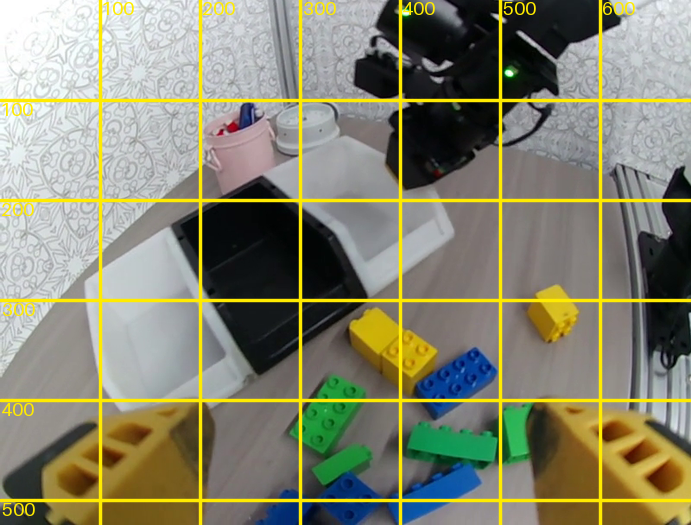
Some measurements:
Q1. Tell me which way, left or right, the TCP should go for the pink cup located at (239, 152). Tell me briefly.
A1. Left for the pink cup located at (239, 152).

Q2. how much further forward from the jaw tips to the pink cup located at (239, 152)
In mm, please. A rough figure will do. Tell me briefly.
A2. 387 mm in the pointing direction.

